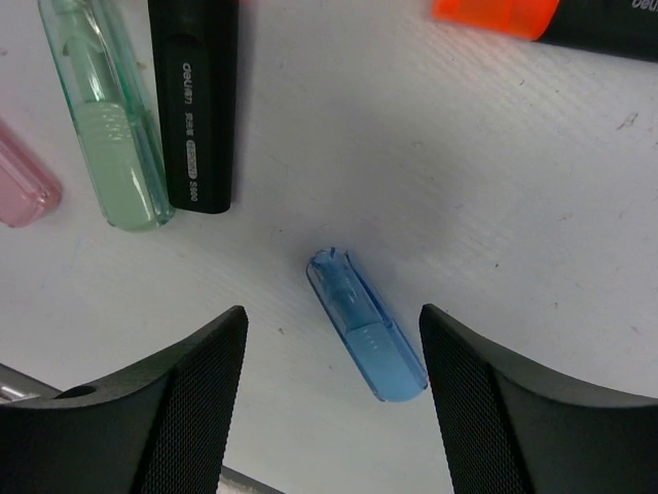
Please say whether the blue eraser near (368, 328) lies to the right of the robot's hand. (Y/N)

Y.

